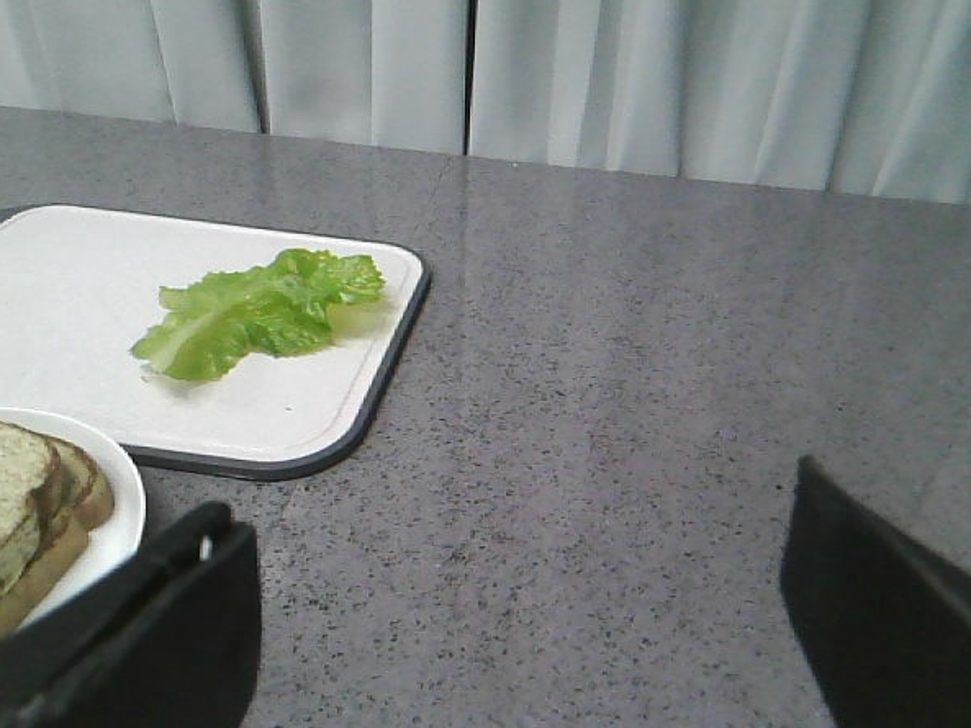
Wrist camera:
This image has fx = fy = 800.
> To reach the lettuce, what x, y, z offset in millimetres should be added to the fingertip position? Axes are the camera's: x right, y down, z forward.
(-140, -46, 365)
> Describe the bread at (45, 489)'s position with the gripper's fingertips as the reference point: three values x, y, z in millimetres, camera axes x right, y down, z forward.
(-185, 31, 208)
